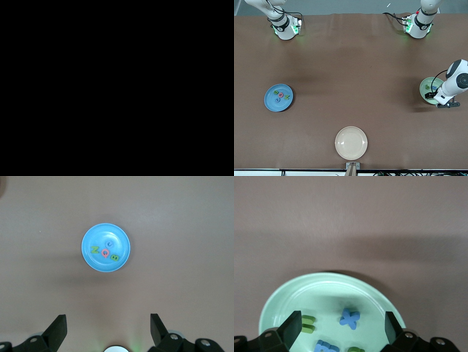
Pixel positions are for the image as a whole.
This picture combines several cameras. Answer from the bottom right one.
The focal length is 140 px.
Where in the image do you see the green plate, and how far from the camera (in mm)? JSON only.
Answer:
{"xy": [325, 290], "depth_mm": 192}

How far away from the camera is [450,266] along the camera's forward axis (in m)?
0.173

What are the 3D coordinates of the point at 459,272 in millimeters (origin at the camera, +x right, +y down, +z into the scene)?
(132, 9, 173)

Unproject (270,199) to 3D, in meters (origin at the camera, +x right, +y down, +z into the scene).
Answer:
(-0.106, -0.086, 0.181)

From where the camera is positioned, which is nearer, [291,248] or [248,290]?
[291,248]

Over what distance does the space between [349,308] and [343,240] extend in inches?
3.62

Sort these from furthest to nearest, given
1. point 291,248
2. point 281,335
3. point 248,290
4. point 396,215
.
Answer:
point 248,290 → point 291,248 → point 396,215 → point 281,335

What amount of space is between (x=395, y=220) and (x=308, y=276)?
0.124 metres

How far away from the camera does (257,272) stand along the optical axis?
0.673 feet

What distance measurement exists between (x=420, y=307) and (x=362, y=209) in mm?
146

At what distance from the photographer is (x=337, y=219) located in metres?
0.177

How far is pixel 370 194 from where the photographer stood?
16.7 cm

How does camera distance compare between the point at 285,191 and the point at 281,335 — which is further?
the point at 285,191

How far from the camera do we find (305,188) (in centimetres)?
17.4

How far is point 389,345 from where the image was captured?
8.6 centimetres

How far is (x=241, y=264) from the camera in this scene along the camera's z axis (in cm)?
20.5

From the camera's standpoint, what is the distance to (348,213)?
6.85 inches
